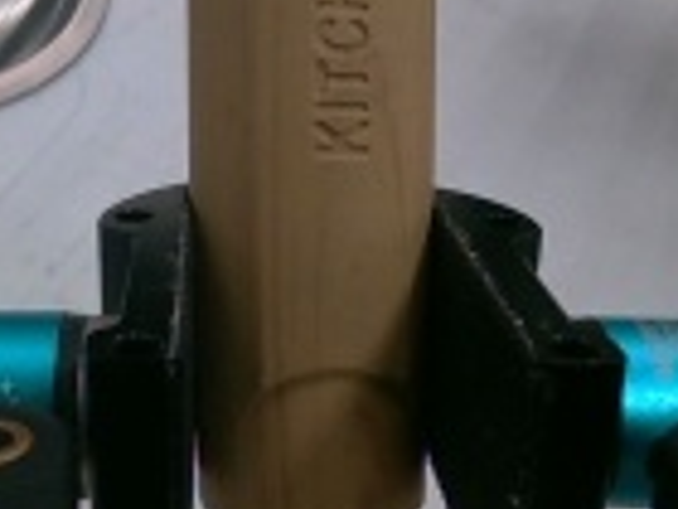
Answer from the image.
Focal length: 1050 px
(1) Tell me how far into the scene point (157, 147) sits, measured from the camera. (in centimeters) A rough figure will do.
Solution: 31 cm
(2) Report the depth value at point (336, 443). (in centimeters) A rough figure will do.
Solution: 8 cm
(3) How far away does point (549, 128) sit from the point where this was shot? (in centimeters) A rough figure will do.
Solution: 38 cm
(4) Tell me how far into the scene point (394, 346) sits, measured from the camera. (in centimeters) A rough figure will do.
Solution: 8 cm
(5) Find the distance between point (622, 89) and the camera. (in centimeters) A rough figure will do.
Solution: 41 cm
(6) dist point (481, 419) to point (394, 346)? (in centimeters) A rough figure will do.
Solution: 1 cm
